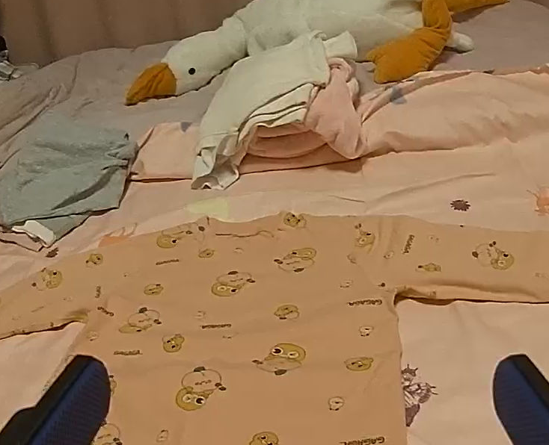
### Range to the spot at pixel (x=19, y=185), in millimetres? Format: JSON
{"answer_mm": 746}

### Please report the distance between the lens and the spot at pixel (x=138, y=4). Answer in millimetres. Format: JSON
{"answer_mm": 1412}

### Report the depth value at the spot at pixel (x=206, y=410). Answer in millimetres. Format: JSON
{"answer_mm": 372}

